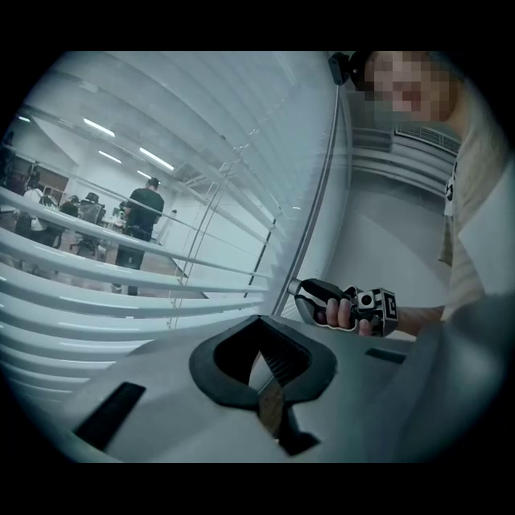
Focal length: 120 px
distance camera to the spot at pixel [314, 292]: 19.9 cm
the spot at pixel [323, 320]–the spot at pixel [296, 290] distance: 7.3 cm
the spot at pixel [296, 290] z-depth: 20.3 cm
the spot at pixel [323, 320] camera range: 18.0 cm
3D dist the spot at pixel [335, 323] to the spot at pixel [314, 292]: 6.3 cm
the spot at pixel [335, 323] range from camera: 16.3 cm
